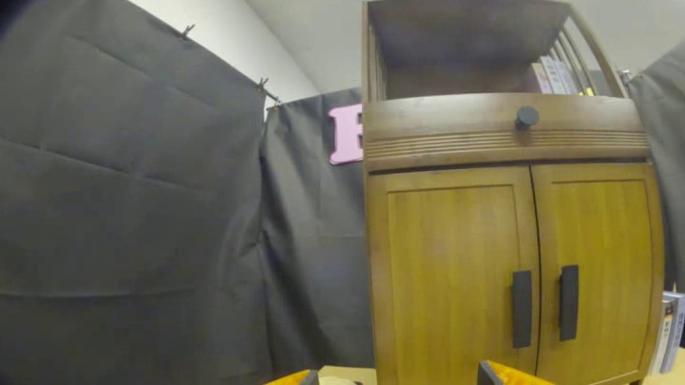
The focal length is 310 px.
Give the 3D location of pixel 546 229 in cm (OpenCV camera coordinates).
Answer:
(28.7, 5.6, 35.6)

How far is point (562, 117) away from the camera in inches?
14.47

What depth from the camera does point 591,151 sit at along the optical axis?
0.341 metres

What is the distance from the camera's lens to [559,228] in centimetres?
34.9

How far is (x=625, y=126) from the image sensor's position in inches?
12.52

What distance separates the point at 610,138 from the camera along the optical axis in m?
0.328

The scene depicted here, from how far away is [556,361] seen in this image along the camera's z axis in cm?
30.3

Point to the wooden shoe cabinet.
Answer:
[506,248]

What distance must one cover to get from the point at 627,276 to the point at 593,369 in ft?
0.590

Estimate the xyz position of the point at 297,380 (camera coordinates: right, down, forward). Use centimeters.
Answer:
(-2.3, 9.3, 11.0)

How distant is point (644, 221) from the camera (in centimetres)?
28.5

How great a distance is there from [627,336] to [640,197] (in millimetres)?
252

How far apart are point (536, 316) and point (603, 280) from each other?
12.2 cm

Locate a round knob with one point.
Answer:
[526,117]

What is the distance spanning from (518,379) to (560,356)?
0.381 m

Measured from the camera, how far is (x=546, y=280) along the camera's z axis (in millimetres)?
342
